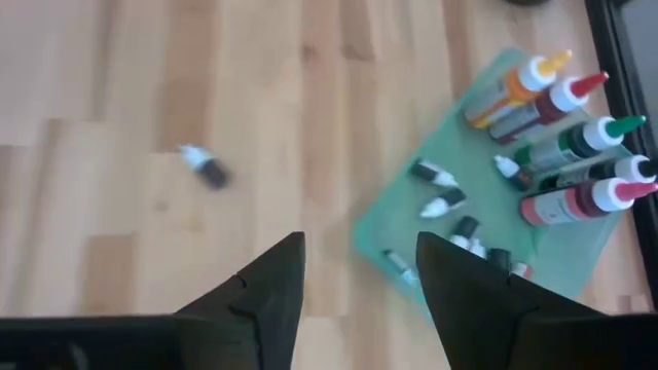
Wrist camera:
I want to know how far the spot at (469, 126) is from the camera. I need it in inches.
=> Depth: 14.7 inches.
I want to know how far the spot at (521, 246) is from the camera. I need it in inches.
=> Depth: 14.0 inches.
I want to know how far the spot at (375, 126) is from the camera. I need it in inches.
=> Depth: 13.8 inches.
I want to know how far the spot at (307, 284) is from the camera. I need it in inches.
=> Depth: 11.8 inches.
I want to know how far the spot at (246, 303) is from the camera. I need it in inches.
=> Depth: 2.4 inches.
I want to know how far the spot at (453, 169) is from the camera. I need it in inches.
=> Depth: 14.1 inches.
